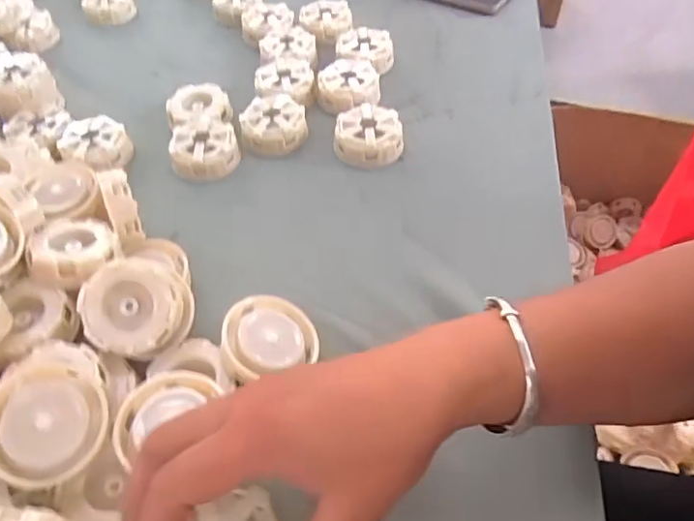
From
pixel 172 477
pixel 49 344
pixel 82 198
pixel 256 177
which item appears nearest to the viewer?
pixel 172 477

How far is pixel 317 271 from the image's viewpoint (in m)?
0.435

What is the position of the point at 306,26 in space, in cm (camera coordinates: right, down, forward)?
(-4.4, -25.1, 60.7)

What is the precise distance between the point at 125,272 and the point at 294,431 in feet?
0.616

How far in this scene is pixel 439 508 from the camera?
0.319 metres

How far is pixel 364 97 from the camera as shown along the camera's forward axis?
54.0 centimetres

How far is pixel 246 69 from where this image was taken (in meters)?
0.611

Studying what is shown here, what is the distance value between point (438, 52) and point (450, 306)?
0.566 m

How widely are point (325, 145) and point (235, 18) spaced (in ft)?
0.756

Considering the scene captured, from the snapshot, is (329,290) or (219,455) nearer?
(219,455)

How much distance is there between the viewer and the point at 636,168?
3.606 ft

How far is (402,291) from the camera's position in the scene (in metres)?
0.428

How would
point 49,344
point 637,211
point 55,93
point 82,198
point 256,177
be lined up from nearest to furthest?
1. point 49,344
2. point 82,198
3. point 256,177
4. point 55,93
5. point 637,211

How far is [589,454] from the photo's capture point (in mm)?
322

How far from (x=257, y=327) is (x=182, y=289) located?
0.197 feet

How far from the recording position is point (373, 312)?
41.5 centimetres

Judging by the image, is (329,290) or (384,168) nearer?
(329,290)

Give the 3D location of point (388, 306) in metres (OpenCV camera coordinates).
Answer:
(0.031, 0.034, 0.419)

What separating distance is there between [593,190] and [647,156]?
0.361ft

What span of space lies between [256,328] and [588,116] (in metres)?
0.876

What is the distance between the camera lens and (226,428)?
24.0 cm

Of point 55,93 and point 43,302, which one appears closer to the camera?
point 43,302

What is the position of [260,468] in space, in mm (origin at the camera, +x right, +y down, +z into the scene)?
(-35, 84, 229)
